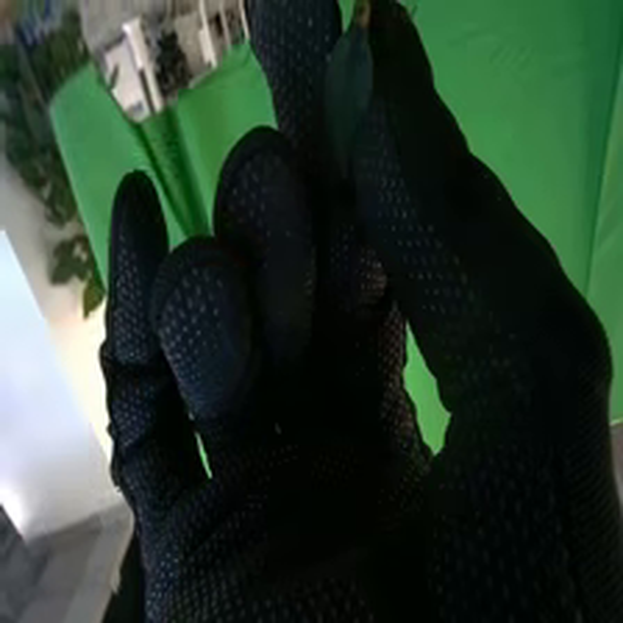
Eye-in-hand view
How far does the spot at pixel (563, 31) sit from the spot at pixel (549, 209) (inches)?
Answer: That's roughly 10.2 in.
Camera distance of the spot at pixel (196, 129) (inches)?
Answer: About 32.5 in.
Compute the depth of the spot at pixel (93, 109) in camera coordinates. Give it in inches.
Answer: Around 30.5 in.
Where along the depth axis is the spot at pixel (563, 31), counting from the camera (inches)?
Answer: That's 29.9 in.
